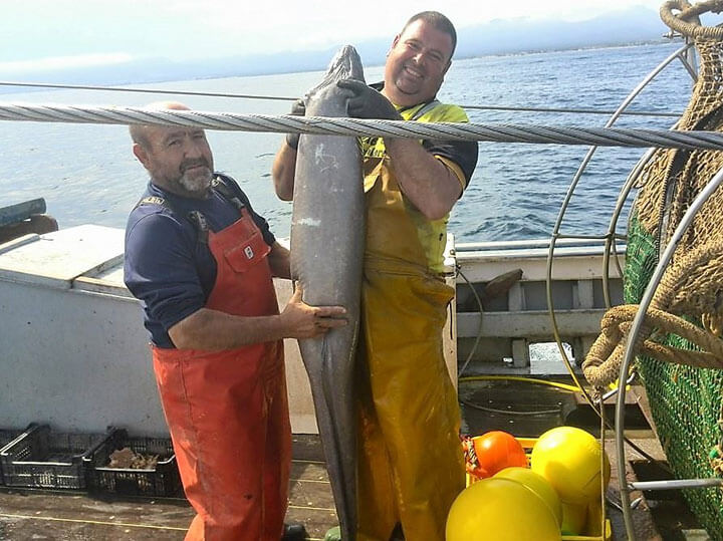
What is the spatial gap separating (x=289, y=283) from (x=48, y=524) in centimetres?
187

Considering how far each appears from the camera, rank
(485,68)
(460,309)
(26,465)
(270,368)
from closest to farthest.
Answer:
(270,368) → (26,465) → (460,309) → (485,68)

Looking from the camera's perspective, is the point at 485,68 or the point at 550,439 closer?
the point at 550,439

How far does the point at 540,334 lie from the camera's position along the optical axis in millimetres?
5500

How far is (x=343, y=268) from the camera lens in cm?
283

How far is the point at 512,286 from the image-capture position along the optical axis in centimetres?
557

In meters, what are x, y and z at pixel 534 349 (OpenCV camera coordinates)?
(1.74, 0.80, 7.02)

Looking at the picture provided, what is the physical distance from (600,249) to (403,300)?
327 cm

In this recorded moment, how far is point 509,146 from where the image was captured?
20750mm

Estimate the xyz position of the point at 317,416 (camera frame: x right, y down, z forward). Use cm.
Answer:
(-18, 61, 295)

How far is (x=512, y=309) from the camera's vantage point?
5605 millimetres

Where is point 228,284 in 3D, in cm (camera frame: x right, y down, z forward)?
(-57, 6, 300)

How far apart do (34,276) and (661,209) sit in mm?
3526

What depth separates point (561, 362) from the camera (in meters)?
5.84

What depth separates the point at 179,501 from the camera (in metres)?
3.92

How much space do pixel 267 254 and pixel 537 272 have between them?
9.38 ft

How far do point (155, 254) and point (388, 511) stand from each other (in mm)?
1568

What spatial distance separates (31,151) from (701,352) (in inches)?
1305

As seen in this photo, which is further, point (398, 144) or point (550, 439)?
point (550, 439)

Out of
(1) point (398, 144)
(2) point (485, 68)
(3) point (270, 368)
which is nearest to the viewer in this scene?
(1) point (398, 144)

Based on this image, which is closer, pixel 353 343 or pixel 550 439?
pixel 353 343

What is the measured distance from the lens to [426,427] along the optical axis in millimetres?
2980

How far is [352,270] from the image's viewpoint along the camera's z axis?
2842 millimetres
